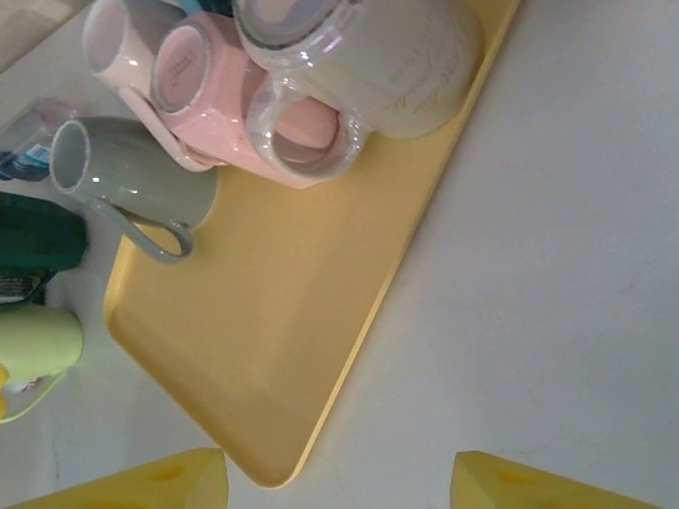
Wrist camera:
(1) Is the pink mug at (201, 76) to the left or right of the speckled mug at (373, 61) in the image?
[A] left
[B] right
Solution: A
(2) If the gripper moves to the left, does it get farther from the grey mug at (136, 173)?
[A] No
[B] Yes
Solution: A
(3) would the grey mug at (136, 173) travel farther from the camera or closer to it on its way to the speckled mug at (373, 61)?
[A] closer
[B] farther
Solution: A
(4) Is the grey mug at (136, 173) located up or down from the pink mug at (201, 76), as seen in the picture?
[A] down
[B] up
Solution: A
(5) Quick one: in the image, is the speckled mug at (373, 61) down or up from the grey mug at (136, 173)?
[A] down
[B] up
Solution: B
